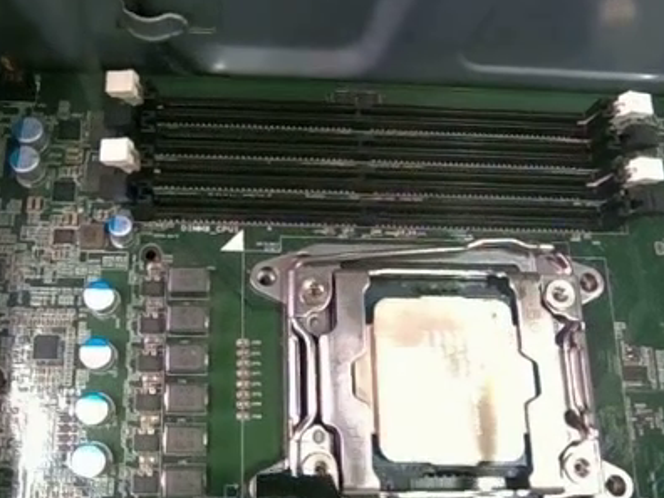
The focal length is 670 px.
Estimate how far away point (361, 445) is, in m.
0.171
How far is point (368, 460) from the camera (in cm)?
17.0
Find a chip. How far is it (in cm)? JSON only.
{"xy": [438, 379], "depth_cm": 17.6}
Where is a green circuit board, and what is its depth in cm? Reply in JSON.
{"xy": [22, 342], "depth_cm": 17.8}
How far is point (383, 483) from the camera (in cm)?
17.2
